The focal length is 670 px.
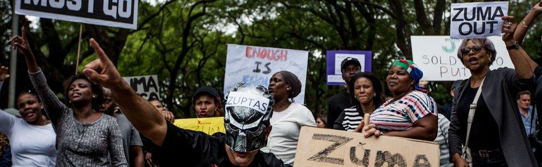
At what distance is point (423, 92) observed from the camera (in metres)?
4.82

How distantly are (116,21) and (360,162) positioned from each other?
13.5 feet

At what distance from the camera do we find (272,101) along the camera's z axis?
11.0 feet

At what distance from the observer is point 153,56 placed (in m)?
19.3

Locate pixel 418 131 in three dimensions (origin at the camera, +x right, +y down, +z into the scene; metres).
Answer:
(0.95, 0.31, 4.32)

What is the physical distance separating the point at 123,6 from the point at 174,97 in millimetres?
13379

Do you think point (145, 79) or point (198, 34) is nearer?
point (145, 79)

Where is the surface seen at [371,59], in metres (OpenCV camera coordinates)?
(1.34, -0.31, 8.93)

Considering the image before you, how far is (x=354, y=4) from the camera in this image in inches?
595

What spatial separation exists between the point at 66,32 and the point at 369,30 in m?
6.91

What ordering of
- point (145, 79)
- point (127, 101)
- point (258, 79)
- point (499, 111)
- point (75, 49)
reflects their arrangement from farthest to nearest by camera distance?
1. point (75, 49)
2. point (145, 79)
3. point (258, 79)
4. point (499, 111)
5. point (127, 101)

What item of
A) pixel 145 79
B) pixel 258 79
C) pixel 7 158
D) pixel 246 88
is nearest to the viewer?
pixel 246 88

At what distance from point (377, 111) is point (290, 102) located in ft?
4.56

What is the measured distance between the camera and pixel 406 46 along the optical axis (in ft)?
37.0

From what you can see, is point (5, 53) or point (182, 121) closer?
point (182, 121)

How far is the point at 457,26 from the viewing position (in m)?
6.16

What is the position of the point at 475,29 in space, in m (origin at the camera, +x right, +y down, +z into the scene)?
(1.81, -0.47, 5.92)

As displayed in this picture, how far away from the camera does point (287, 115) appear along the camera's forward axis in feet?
18.3

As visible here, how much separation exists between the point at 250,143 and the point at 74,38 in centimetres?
1152

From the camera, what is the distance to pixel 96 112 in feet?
17.4

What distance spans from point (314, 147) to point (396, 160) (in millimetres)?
430

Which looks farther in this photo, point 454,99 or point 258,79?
point 258,79

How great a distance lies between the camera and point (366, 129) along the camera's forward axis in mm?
3545
